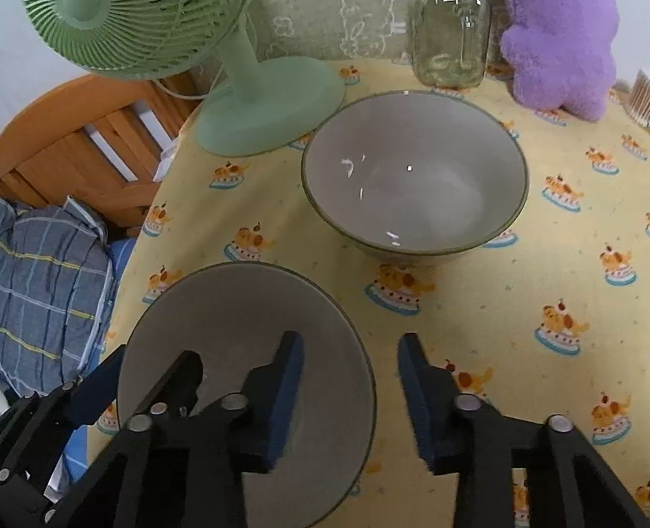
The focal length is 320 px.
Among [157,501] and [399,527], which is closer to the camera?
[157,501]

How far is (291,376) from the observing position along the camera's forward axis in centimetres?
9.7

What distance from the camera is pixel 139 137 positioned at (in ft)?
1.551

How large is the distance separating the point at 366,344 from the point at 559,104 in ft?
1.019

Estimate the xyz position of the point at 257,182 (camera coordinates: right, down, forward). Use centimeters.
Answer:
(-5.9, -7.1, 26.6)

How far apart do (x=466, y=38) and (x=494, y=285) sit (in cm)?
22.9

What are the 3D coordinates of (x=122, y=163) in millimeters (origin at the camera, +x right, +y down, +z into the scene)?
(-439, -212, 560)

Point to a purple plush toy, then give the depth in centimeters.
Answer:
(558, 26), 17.2 centimeters

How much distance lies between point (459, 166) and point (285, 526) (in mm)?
217

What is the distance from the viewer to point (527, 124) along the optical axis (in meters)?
0.245

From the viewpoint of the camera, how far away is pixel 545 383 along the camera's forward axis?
0.494 ft

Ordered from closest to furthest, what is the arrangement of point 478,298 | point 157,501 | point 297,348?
point 157,501 → point 297,348 → point 478,298

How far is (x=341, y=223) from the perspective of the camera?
15.2 centimetres

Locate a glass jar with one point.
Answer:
(449, 26)

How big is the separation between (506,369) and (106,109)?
2.076ft

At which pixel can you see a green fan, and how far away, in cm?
(269, 104), 29.1 cm

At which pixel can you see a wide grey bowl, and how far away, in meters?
(227, 320), 0.151 meters

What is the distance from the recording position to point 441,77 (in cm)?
27.3

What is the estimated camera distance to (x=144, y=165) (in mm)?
542

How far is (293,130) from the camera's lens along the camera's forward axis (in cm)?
28.3

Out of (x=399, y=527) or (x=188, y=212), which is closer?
(x=399, y=527)
